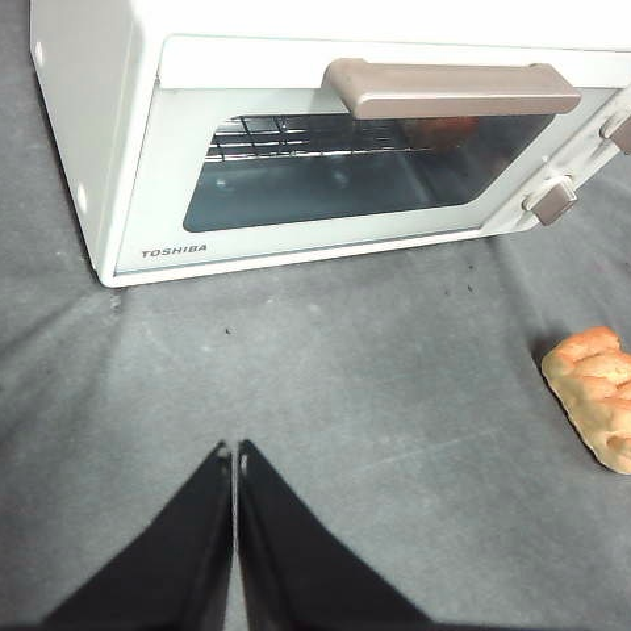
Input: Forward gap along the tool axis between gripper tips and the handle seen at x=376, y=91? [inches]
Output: 5.8
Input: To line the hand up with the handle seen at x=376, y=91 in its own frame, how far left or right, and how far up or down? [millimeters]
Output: 57 to the right; 72 up
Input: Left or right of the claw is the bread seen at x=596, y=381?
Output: right
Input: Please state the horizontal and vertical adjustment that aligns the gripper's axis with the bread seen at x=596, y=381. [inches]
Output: 9.9 to the right; 4.7 down
